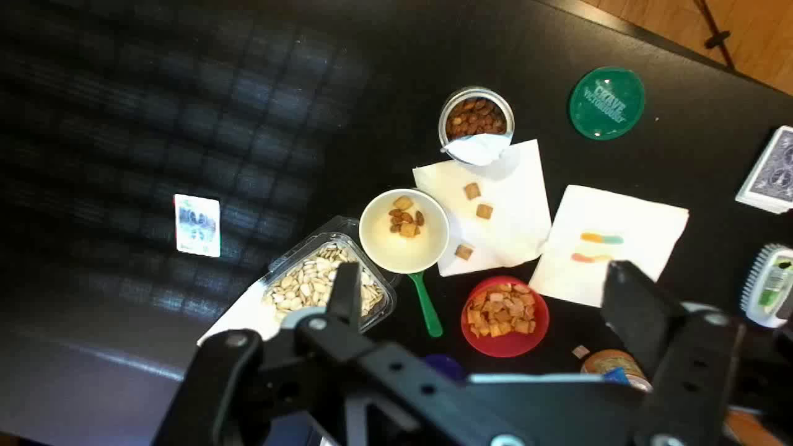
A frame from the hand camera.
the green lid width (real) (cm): 8.6
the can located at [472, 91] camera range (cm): 53.6
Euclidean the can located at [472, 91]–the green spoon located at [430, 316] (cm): 32.4
